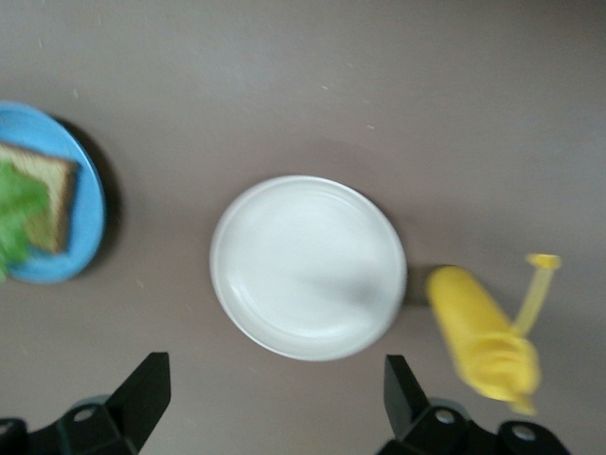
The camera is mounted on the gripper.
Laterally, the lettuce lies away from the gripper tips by 290 millimeters to the left.
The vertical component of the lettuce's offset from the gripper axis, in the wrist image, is 70 millimeters up.
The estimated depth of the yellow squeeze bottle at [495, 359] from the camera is 234 millimeters.
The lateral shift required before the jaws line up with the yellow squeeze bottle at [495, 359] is 134 millimeters to the right.
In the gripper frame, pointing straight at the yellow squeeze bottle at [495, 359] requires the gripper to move down.
